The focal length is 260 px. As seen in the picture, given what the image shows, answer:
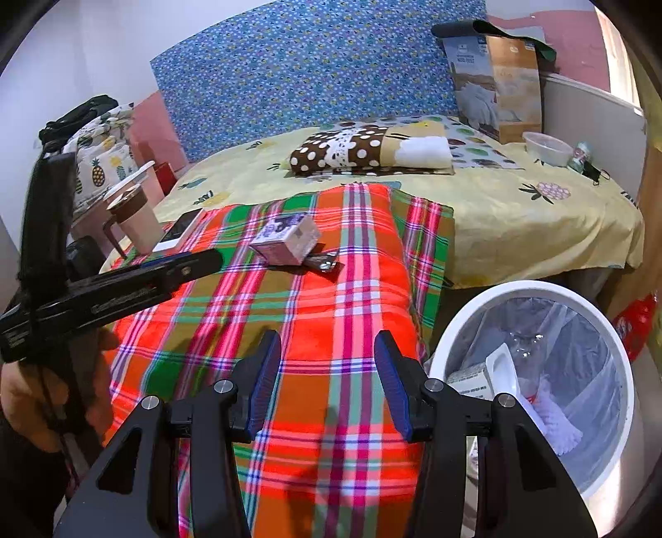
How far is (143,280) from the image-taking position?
104mm

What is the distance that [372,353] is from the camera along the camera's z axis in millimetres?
197

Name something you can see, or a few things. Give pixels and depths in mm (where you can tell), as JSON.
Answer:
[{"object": "carton", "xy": [286, 241], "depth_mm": 257}, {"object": "white bin", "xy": [534, 385]}, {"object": "wrapper", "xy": [325, 262], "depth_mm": 265}]

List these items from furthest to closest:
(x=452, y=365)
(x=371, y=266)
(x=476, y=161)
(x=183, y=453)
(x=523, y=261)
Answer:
(x=476, y=161)
(x=523, y=261)
(x=371, y=266)
(x=452, y=365)
(x=183, y=453)

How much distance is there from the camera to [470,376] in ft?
0.621

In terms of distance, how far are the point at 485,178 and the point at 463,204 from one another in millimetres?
189

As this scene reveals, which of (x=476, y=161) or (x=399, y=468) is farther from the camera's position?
(x=476, y=161)

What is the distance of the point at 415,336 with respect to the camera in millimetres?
216

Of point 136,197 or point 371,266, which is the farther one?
point 136,197

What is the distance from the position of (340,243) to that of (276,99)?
1.230m

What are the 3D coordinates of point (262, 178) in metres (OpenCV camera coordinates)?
(-0.210, -0.329, 0.811)

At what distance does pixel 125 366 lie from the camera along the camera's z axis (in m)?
0.232

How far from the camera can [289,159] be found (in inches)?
28.18

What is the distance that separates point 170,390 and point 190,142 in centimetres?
155.3

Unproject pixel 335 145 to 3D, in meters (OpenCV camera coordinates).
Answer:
(0.033, -0.369, 0.663)

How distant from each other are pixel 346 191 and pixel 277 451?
0.375m

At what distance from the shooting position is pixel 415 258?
1.324ft

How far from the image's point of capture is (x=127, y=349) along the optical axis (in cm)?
25.2
